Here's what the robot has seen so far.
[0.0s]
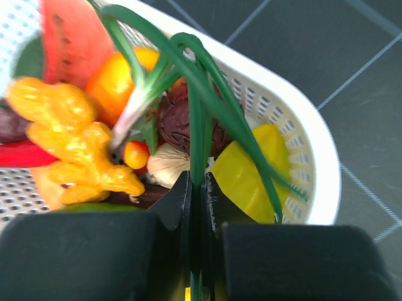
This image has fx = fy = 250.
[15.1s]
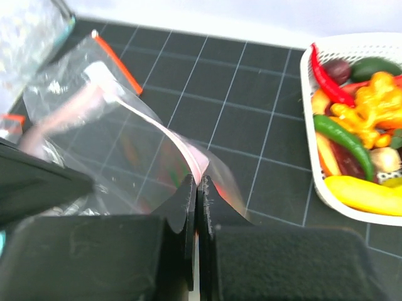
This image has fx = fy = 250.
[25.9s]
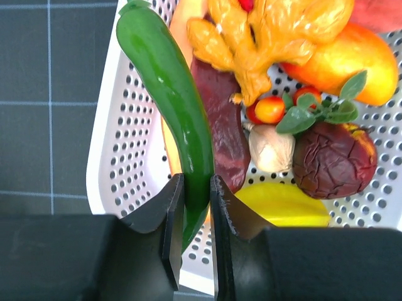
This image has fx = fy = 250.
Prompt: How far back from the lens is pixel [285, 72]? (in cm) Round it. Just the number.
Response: 22

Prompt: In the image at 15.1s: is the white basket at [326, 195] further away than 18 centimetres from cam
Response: Yes

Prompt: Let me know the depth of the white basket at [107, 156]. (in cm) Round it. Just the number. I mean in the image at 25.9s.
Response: 20

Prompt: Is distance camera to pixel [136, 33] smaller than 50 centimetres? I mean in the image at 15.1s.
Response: No

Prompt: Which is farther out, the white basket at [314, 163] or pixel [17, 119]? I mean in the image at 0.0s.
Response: pixel [17, 119]

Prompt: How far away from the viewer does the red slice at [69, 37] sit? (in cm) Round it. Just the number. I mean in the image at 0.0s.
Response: 20

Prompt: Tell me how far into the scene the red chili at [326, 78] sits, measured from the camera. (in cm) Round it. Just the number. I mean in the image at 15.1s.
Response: 47

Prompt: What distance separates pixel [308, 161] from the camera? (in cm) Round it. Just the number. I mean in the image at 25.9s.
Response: 20

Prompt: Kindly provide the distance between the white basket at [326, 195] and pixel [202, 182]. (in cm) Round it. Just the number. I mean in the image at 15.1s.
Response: 31

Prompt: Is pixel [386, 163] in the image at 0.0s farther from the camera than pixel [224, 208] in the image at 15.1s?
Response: Yes

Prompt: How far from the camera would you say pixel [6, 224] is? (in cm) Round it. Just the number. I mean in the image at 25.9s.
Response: 3

